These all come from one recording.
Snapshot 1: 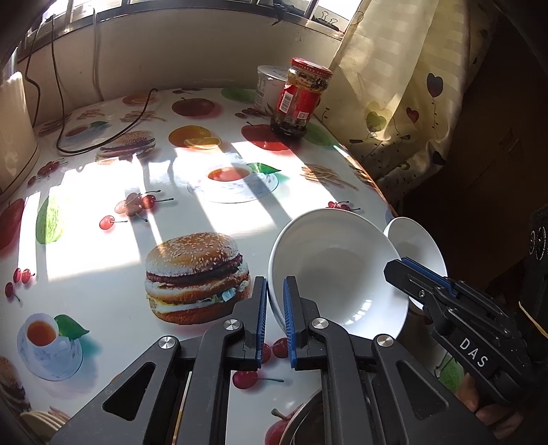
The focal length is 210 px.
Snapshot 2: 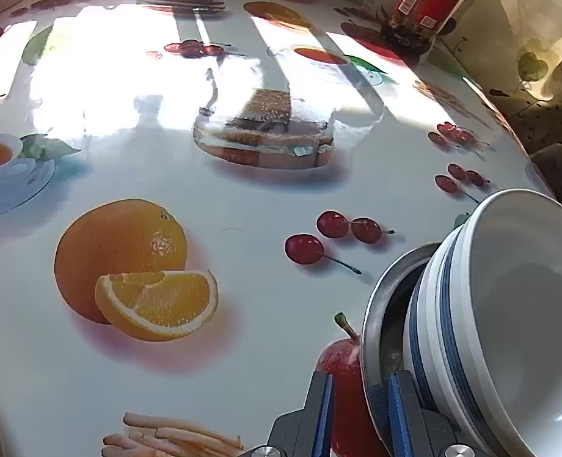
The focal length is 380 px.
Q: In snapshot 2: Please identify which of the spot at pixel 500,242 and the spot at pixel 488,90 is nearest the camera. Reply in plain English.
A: Should be the spot at pixel 500,242.
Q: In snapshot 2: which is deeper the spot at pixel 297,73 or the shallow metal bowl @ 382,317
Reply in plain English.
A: The spot at pixel 297,73 is more distant.
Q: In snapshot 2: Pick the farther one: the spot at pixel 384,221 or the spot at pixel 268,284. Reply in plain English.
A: That's the spot at pixel 384,221.
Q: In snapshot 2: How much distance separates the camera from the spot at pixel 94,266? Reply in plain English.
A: Approximately 15.4 centimetres.
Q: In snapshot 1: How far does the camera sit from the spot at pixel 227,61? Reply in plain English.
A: 35.4 centimetres.
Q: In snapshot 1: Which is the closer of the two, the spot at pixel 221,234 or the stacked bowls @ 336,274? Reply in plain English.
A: Pretty sure it's the stacked bowls @ 336,274.
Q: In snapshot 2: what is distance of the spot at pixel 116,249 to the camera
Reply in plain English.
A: Looks like 16.2 centimetres.
